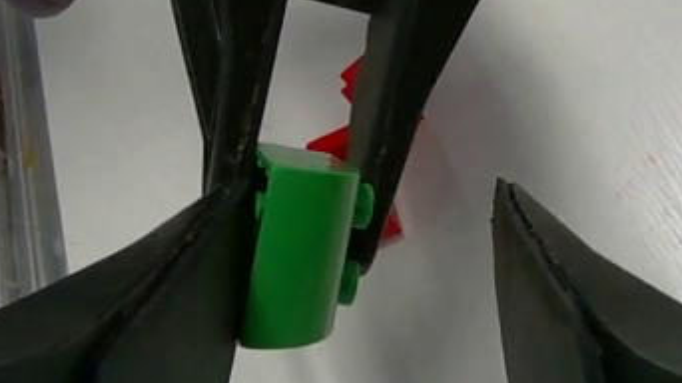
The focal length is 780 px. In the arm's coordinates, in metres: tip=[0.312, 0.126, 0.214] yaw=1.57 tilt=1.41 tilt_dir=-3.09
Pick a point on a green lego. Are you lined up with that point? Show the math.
Green lego: pixel (314, 202)
Where the gripper would land, going straight down: (372, 202)
Offset right in the picture ~ -0.005 m
Offset up in the picture ~ -0.005 m
Picture right, in the arm's axes = (cos(yaw), sin(yaw)) = (cos(1.57), sin(1.57)) = (0.001, 1.000)
Picture up, in the arm's axes = (-sin(yaw), cos(yaw)) = (-1.000, 0.001)
Move = offset right * picture right + offset up * picture up = -0.005 * (0.001, 1.000) + (-0.005) * (-1.000, 0.001) = (0.005, -0.005) m
New position = tip + move = (0.312, 0.126) + (0.005, -0.005) = (0.317, 0.121) m
Length of the move = sqrt(0.005**2 + (-0.005)**2) = 0.007 m
Lined up (within 0.02 m)? 0.007 < 0.02, so yes
